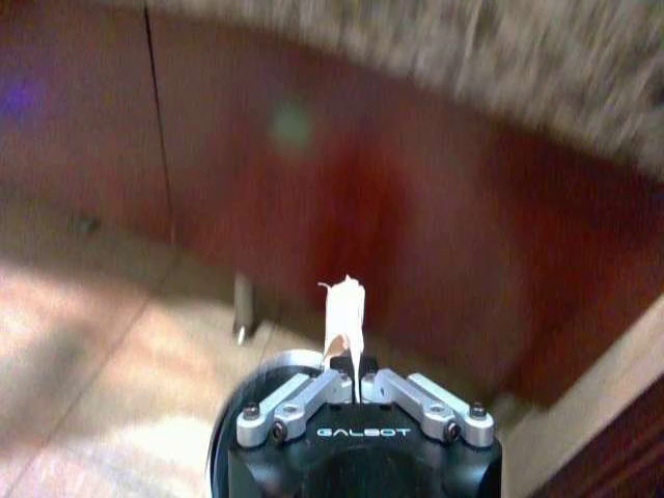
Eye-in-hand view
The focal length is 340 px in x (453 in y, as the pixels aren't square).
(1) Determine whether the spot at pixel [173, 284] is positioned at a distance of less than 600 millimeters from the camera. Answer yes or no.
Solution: no
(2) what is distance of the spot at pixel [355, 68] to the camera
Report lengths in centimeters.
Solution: 42.9
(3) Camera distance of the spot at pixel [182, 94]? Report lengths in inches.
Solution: 20.2
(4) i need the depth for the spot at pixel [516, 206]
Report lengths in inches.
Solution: 18.0
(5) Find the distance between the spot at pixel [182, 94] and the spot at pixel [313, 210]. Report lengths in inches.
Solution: 9.4
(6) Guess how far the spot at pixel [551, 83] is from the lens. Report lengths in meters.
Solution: 0.342
